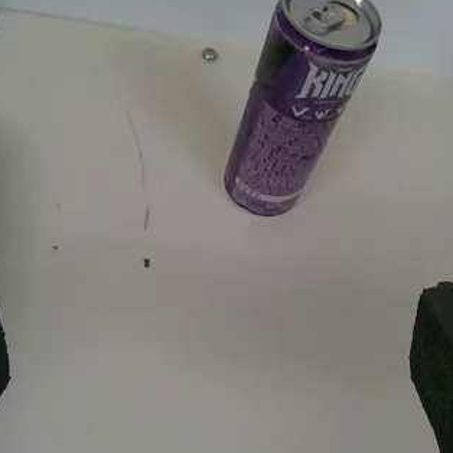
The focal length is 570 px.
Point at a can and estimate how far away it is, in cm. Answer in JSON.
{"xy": [320, 45], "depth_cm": 27.8}
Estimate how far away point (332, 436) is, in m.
0.334
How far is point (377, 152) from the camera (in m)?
0.460
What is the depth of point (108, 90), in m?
0.428
